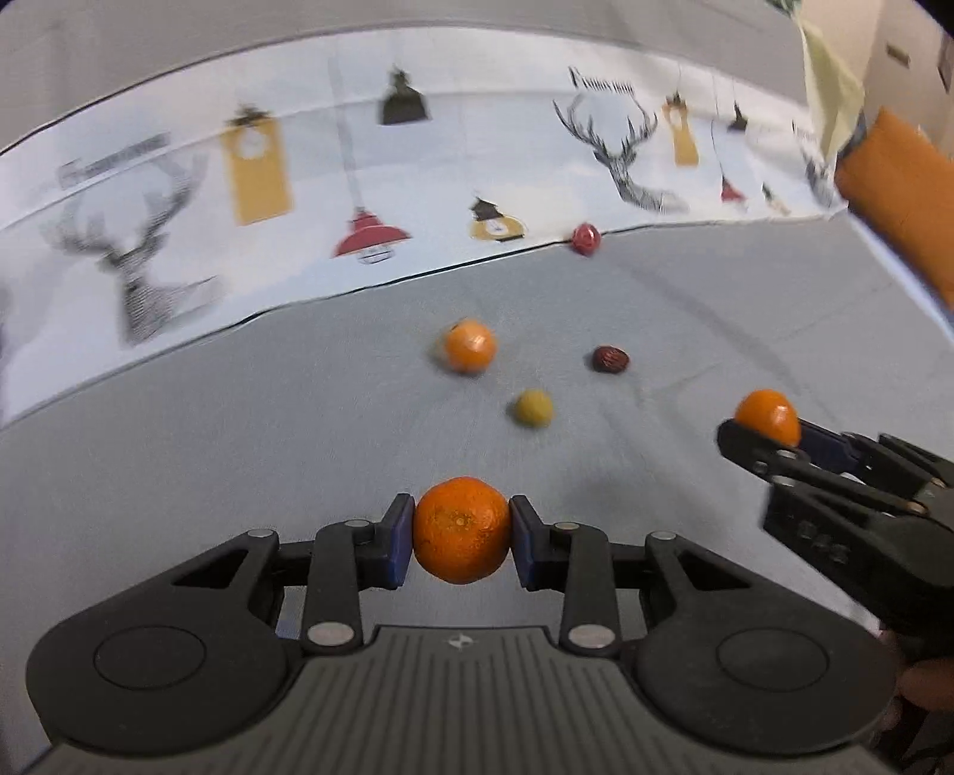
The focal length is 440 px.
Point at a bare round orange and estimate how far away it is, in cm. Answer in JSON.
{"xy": [462, 517], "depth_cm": 12.5}
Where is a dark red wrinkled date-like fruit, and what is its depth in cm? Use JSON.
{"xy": [607, 359], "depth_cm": 34.3}
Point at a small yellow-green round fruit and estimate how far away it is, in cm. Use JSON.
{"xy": [535, 405], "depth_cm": 30.6}
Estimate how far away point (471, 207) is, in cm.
46.9
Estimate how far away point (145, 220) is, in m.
0.345
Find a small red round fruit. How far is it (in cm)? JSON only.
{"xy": [588, 238], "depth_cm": 43.6}
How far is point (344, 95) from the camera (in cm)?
37.7
